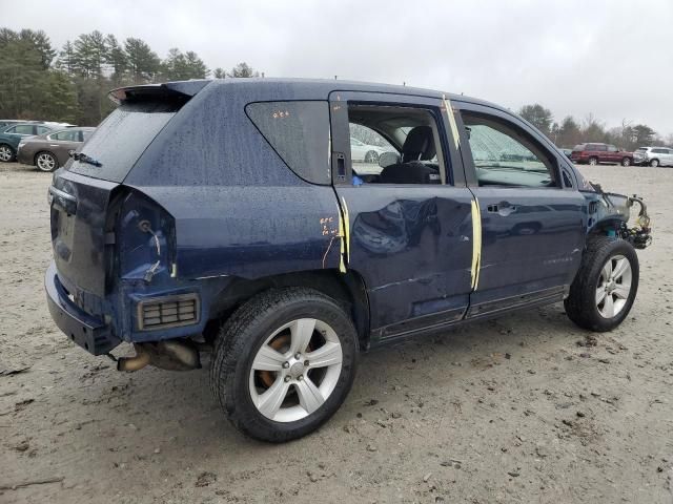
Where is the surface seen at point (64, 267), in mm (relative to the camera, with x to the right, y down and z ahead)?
(-1412, 79, 2623)

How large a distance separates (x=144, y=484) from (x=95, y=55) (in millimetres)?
70280

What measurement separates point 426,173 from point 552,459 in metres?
1.72

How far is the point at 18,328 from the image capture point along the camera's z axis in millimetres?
3959

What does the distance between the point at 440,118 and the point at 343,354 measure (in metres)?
1.58

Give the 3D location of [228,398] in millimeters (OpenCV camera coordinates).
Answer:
(-509, 693, 2387)

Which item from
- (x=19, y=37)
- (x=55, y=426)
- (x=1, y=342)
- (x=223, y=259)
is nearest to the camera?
(x=223, y=259)

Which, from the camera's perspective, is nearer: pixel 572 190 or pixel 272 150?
pixel 272 150

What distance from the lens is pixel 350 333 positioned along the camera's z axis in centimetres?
271

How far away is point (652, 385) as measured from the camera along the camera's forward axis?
3316mm

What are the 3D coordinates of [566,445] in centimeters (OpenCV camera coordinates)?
(121, 102, 266)

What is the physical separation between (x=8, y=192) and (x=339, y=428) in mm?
11200

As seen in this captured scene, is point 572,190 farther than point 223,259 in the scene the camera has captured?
Yes

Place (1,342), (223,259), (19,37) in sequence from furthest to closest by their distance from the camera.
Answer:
(19,37)
(1,342)
(223,259)

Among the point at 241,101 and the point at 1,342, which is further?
the point at 1,342

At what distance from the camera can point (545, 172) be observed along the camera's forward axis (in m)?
3.80

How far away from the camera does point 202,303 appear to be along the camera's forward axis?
7.57 ft

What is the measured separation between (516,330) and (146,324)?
3.15m

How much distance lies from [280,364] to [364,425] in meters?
0.65

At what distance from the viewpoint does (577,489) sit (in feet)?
7.65

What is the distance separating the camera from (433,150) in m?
3.30

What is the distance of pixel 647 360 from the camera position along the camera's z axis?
12.1 ft

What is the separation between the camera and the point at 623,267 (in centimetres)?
424
